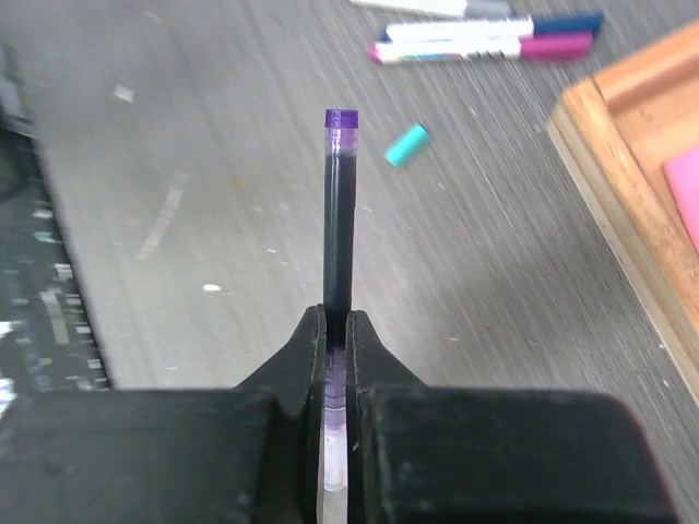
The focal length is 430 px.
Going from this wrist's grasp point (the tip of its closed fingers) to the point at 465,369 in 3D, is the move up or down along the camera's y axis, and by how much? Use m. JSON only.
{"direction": "down", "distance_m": 0.049}

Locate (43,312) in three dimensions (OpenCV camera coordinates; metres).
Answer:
(-0.267, 0.041, 0.377)

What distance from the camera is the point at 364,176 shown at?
1.003 feet

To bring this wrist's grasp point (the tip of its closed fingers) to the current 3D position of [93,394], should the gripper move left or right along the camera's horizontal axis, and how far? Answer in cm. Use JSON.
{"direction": "left", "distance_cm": 1.8}

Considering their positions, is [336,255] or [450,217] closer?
[336,255]

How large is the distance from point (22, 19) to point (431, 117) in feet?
1.324

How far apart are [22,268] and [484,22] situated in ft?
1.414

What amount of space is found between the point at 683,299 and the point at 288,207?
24.3cm

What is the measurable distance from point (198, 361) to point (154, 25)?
285 millimetres

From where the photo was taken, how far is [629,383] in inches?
10.05

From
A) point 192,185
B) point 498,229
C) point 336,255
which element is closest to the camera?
point 336,255

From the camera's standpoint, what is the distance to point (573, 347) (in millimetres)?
264

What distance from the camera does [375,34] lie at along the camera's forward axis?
0.308 meters

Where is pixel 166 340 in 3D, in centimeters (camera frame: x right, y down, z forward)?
(-14.2, 5.9, 34.3)

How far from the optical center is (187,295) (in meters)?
0.340

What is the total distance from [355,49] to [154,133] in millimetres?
179

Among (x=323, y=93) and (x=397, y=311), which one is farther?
(x=323, y=93)

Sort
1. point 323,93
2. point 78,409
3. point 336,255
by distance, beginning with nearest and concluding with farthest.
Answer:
point 78,409
point 336,255
point 323,93

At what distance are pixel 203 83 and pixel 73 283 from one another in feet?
0.675

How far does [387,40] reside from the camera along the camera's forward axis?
0.301 meters

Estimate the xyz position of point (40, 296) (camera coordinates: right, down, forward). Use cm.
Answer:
(-27.0, 2.6, 37.9)

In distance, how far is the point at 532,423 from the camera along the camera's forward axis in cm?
3.2

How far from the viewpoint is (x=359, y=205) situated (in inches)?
12.03

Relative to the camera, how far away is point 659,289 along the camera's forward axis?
22.4 cm

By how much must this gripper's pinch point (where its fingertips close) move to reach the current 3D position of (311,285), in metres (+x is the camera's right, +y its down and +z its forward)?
(-0.021, -0.004, 0.163)

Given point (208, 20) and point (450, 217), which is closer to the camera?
point (450, 217)

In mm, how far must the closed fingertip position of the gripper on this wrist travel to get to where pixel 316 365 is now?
55
